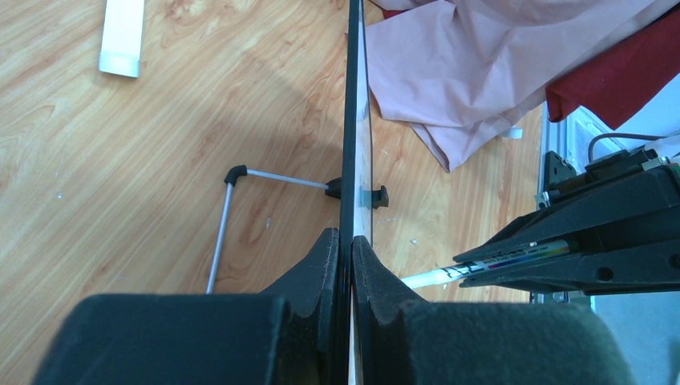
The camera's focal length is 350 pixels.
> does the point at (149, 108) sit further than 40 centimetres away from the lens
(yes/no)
No.
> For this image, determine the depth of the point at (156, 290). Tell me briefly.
Looks like 27.0 centimetres.
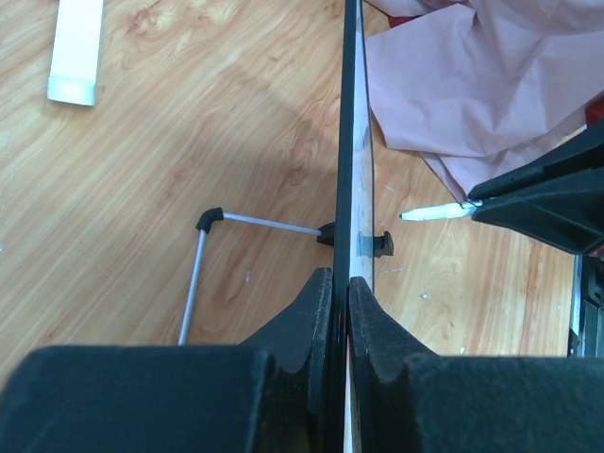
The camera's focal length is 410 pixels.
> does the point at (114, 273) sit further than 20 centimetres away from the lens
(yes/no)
Yes.
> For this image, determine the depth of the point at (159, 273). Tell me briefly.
Looks like 31.1 centimetres.
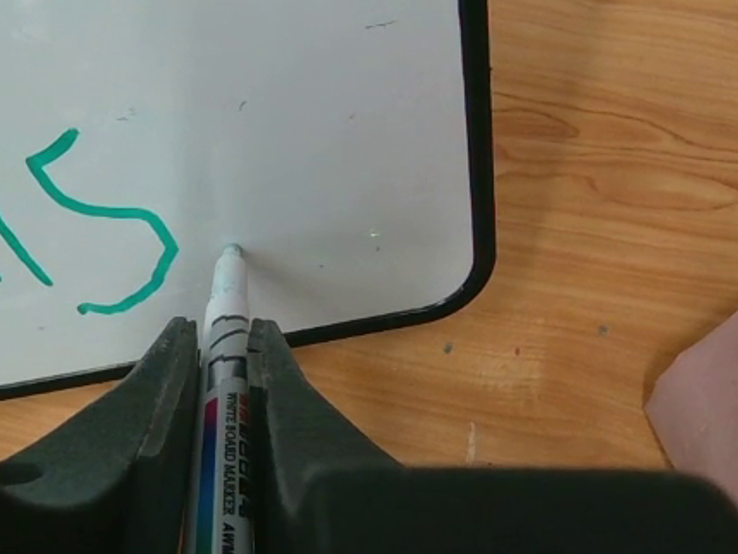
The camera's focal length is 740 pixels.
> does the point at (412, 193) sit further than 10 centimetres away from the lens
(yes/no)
Yes.
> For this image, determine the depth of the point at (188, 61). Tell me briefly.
Looks like 15.3 centimetres.
